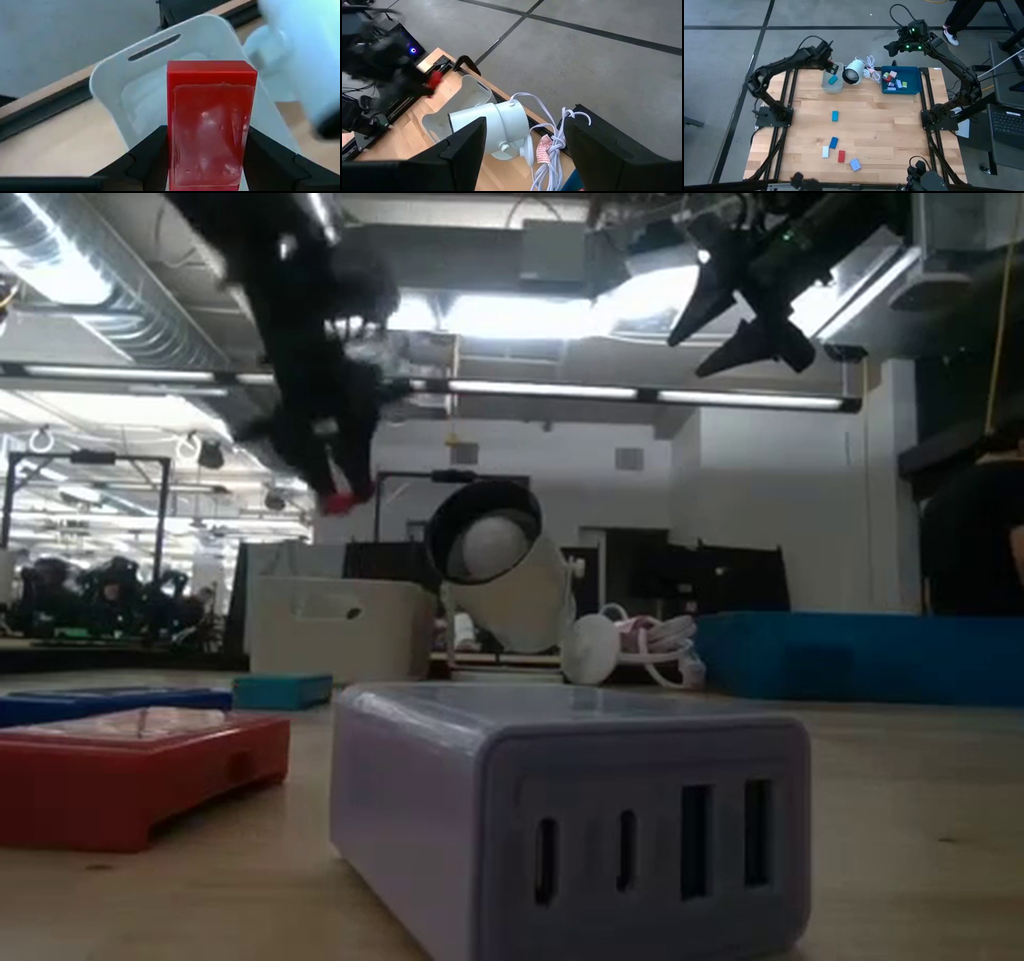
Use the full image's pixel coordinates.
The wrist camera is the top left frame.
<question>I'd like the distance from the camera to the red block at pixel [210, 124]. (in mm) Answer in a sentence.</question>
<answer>It's about 87 mm away.</answer>
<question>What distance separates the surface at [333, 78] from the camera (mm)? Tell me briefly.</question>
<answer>159 mm.</answer>
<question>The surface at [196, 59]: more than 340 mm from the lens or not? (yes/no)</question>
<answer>no</answer>
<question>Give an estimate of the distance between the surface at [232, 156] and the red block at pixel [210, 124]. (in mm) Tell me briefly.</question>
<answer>Roughly 18 mm.</answer>
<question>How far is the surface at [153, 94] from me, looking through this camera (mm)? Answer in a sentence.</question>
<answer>It's roughly 269 mm from the lens.</answer>
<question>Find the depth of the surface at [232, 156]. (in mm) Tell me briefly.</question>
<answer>Around 92 mm.</answer>
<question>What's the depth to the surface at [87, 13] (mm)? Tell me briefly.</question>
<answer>Looks like 1198 mm.</answer>
